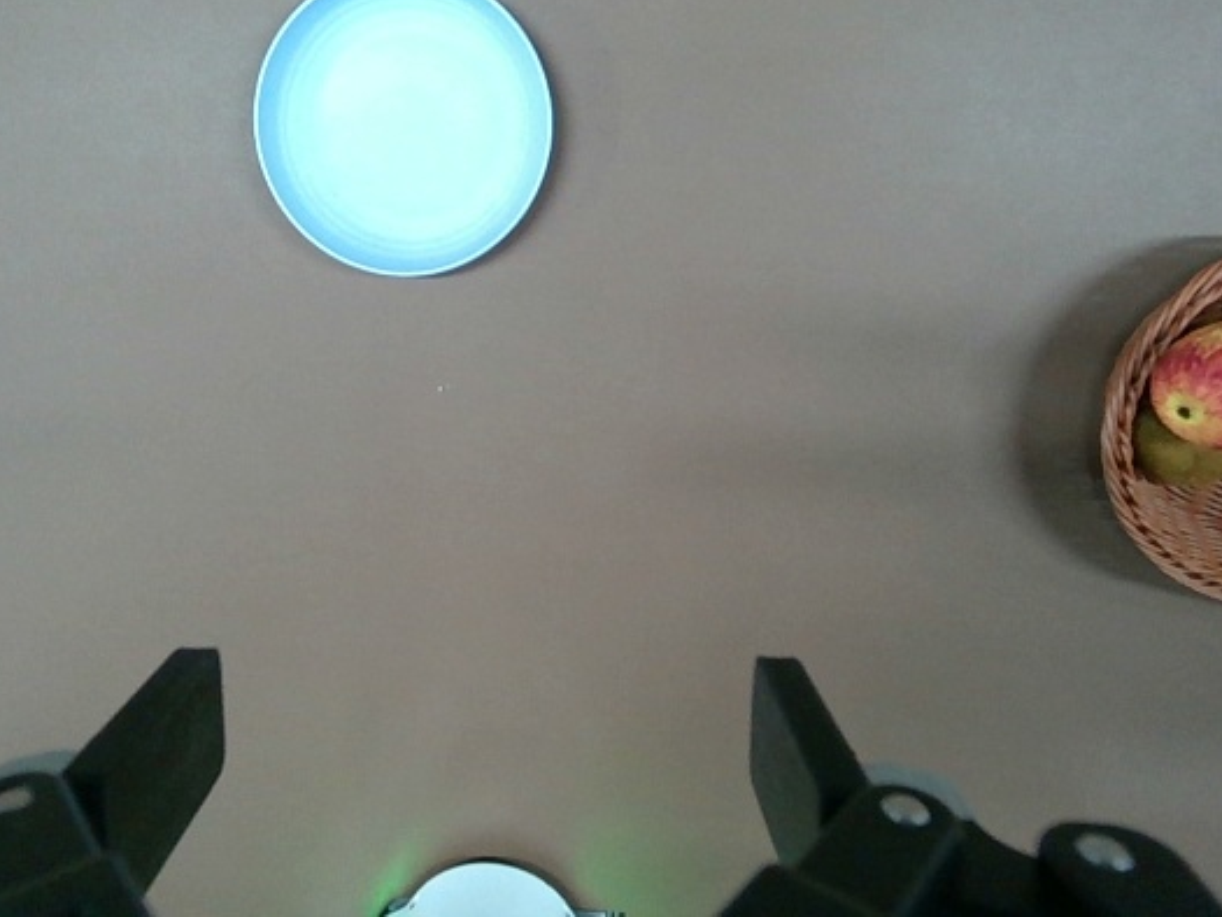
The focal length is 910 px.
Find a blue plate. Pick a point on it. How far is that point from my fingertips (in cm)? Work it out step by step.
Where the fingertips would meet: at (488, 709), depth ≈ 16.4 cm
Blue plate: at (406, 119), depth ≈ 60.8 cm
Forward = object depth - fingertip depth = 60.8 - 16.4 = 44.4 cm
Right of the fingertips ≈ -8.3 cm
Down from the fingertips ≈ -23.0 cm
Distance = sqrt(forward^2 + right^2 + down^2) = sqrt(44.4^2 + (-8.3)^2 + (-23.0)^2) = 50.7 cm
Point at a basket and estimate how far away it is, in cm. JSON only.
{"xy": [1155, 496], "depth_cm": 59.7}
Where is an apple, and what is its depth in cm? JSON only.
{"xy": [1220, 385], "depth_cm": 50.5}
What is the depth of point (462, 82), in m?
0.601
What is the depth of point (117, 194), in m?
0.635
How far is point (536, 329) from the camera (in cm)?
63.6
